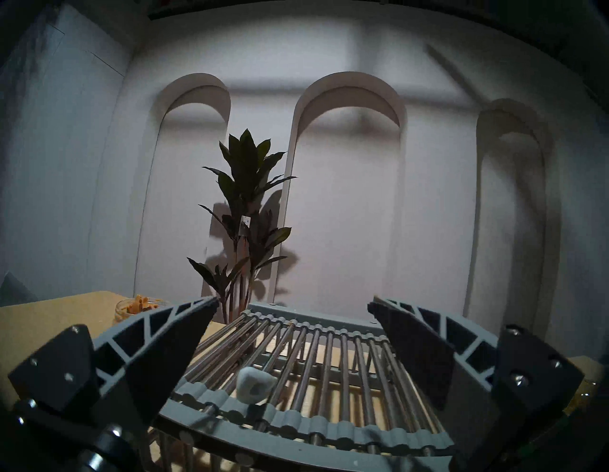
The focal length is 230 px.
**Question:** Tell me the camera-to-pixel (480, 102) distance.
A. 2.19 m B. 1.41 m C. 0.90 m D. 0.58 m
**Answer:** B

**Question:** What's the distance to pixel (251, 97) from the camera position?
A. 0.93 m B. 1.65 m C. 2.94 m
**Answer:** B

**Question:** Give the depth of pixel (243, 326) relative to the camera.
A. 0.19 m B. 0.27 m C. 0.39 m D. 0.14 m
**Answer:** B

